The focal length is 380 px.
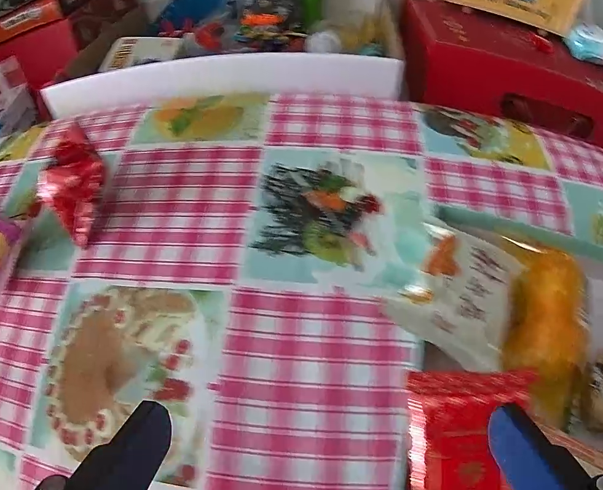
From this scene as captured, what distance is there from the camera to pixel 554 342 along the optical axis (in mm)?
153

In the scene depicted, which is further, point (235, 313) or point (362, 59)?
point (362, 59)

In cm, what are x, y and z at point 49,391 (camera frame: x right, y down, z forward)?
(-16.0, 8.4, 18.4)

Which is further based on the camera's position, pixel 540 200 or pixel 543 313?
pixel 540 200

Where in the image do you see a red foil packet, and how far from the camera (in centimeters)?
(74, 182), 22.1 centimeters

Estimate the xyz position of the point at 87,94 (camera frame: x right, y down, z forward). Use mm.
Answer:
(-246, -181, 362)

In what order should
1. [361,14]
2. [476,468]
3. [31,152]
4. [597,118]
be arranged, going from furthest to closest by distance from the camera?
1. [361,14]
2. [597,118]
3. [31,152]
4. [476,468]

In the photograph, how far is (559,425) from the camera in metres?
0.155

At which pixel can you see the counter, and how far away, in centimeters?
(317, 305), 21.7 centimeters

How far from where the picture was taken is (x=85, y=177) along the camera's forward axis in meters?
0.222

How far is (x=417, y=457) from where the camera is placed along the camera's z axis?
0.444 feet

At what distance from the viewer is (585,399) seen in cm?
15.4

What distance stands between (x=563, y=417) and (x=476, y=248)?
0.110 meters

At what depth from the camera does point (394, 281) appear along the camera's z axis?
22.8 centimetres

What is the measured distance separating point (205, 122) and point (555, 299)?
295 millimetres

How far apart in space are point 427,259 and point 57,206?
24.1 cm

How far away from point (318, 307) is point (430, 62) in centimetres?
30.9

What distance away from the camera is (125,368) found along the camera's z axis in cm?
19.5

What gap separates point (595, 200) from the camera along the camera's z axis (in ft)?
0.852
